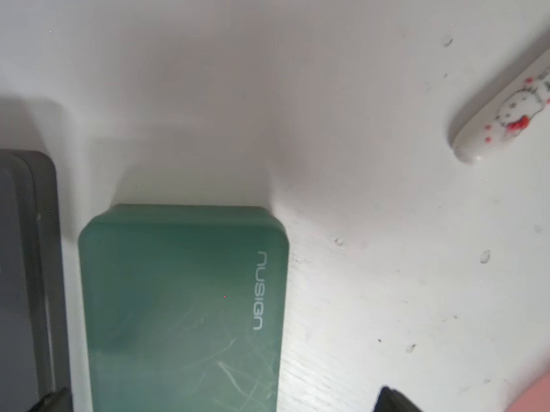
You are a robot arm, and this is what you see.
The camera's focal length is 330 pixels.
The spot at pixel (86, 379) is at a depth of 5 in.
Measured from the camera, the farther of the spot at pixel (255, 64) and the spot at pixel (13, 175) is the spot at pixel (255, 64).
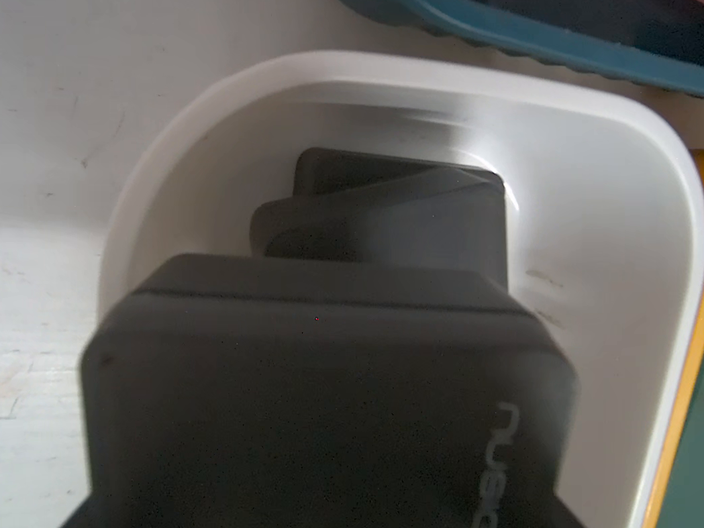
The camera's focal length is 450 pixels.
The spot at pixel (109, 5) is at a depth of 5 in.
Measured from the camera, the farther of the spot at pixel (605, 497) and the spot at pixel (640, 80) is the spot at pixel (605, 497).
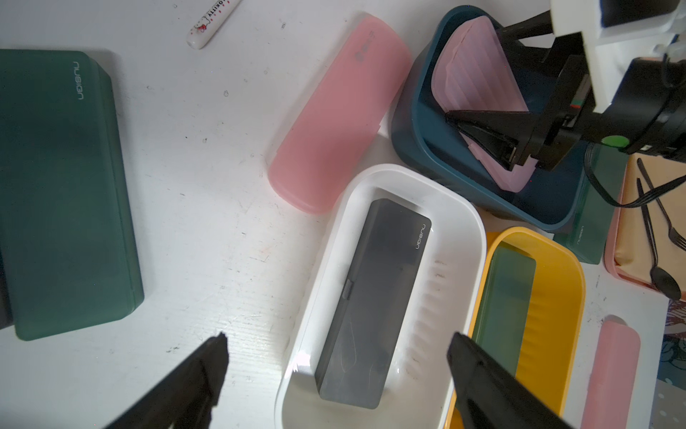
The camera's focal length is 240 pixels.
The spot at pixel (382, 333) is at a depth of 10 in.
